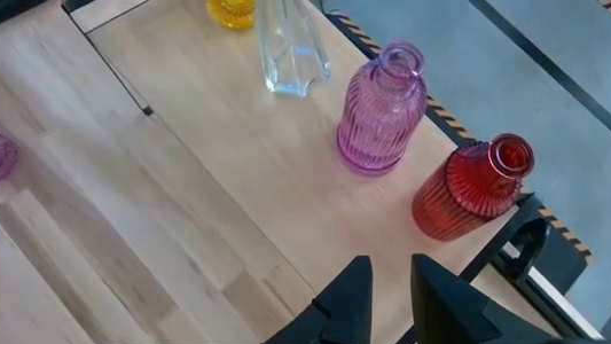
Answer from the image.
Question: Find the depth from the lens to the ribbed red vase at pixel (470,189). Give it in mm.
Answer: Roughly 252 mm from the viewpoint.

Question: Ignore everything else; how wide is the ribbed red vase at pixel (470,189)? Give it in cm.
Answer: It measures about 5.4 cm.

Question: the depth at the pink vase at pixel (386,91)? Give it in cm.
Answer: About 25.0 cm.

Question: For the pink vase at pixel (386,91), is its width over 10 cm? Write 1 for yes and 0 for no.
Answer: 0

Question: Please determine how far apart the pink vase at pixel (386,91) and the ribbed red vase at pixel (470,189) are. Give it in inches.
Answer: approx 3.4 in

